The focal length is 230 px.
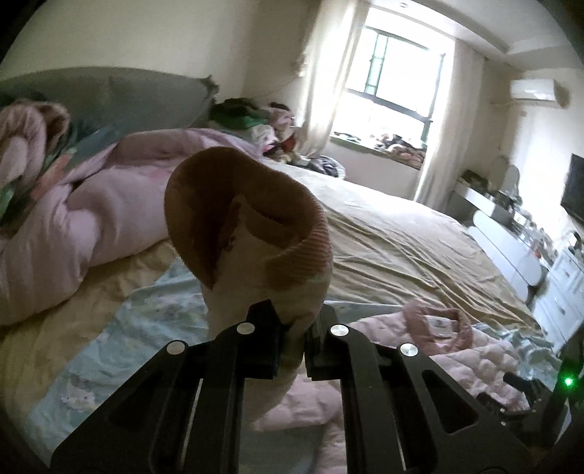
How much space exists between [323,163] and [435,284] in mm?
1923

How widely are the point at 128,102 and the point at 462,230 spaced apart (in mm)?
2222

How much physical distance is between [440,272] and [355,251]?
0.35 meters

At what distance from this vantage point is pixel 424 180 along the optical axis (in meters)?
2.32

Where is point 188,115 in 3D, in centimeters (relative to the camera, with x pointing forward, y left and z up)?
(134.4, 74.0, 84.7)

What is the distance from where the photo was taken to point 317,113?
7.253ft

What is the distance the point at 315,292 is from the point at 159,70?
1.82 m

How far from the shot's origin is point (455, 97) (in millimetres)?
1787

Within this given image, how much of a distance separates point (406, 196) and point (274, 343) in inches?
117.12

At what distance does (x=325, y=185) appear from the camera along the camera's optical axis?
4.540ft

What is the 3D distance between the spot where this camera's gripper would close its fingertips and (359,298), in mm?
470

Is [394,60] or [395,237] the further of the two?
[394,60]

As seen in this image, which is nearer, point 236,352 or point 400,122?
point 236,352

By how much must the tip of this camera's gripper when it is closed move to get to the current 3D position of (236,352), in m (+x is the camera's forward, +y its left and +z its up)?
(-0.068, 0.017, -0.003)

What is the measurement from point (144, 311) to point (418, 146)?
3.05m

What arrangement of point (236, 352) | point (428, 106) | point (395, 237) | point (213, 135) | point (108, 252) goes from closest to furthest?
point (236, 352) < point (108, 252) < point (213, 135) < point (395, 237) < point (428, 106)

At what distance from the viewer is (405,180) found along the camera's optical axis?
2531 mm

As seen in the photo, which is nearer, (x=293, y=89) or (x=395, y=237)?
(x=395, y=237)

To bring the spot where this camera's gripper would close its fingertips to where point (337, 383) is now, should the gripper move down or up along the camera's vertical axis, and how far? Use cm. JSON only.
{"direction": "down", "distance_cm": 21.1}

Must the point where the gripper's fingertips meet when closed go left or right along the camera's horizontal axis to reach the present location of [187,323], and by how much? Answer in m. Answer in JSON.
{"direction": "left", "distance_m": 0.208}

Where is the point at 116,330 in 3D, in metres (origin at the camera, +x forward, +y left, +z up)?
(0.310, 0.343, -0.193)

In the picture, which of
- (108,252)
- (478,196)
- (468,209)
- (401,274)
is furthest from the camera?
(468,209)

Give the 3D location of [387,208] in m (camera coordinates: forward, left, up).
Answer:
(1.248, -0.570, 0.140)

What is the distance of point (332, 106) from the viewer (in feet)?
7.09

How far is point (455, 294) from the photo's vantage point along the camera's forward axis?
0.60 metres

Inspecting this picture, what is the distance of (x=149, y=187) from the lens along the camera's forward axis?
47.3 cm

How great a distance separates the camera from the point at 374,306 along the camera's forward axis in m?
0.51
